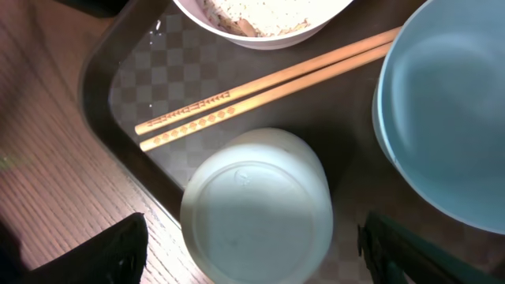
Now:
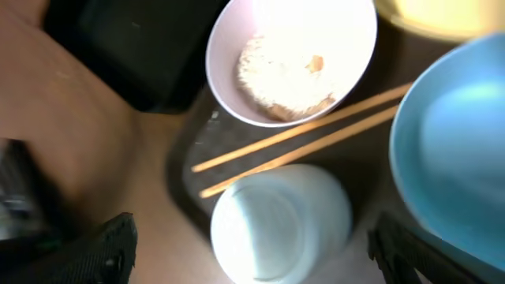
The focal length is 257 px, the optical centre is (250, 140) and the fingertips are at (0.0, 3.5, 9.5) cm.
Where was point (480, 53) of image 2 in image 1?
out of view
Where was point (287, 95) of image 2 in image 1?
[258, 10]
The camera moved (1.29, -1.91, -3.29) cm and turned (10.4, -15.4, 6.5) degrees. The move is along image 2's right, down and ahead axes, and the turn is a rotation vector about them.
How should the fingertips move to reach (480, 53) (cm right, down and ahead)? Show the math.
Same point in image 1: out of view, so can't triangulate
Depth by eye ≈ 13.2 cm
Right of the camera ≈ 12.0 cm
Down from the camera ≈ -4.6 cm
Offset = (right, down, depth) - fingertips = (12.0, -4.6, 13.2) - (0.0, 3.5, 9.5) = (12.0, -8.1, 3.7) cm
Is that point where the fingertips would close? no
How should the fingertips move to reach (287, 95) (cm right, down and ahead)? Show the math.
Same point in image 1: (258, 10)
Lens distortion: small
With the camera's turn undone = (258, 10) rotated by (-10.4, 15.4, -6.5) degrees = (314, 57)
Disparity in y = 57 - 95 = -38 px
Pixels from centre = 57 - 140 = -83 px
Depth = (focal length · move down - pixels from centre · move ahead) / disparity = (257 · (-1.91) - (-83) · (-3.29)) / (-38) = (-490.87 - 273.07) / (-38) = -763.94 / (-38) = 20.1 cm
Right of the camera = (x - centre x) · depth / focal length = (287 - 250) · 20.1 / 257 = 2.9 cm
Down from the camera = (y - centre y) · depth / focal length = (95 - 140) · 20.1 / 257 = -3.5 cm
Offset = (right, down, depth) - fingertips = (2.9, -3.5, 20.1) - (0.0, 3.5, 9.5) = (2.9, -7.0, 10.6) cm
Is that point where the fingertips would close? no
